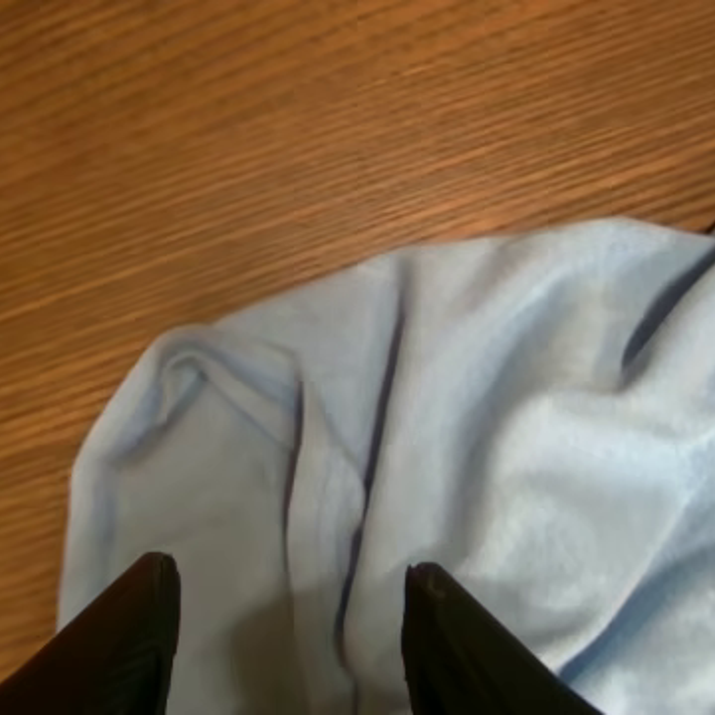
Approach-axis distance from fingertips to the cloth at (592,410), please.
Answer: It's 8.8 cm.
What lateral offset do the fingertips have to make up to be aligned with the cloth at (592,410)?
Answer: 8.5 cm to the right or so.
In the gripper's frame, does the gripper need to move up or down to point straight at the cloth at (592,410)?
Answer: It's down.
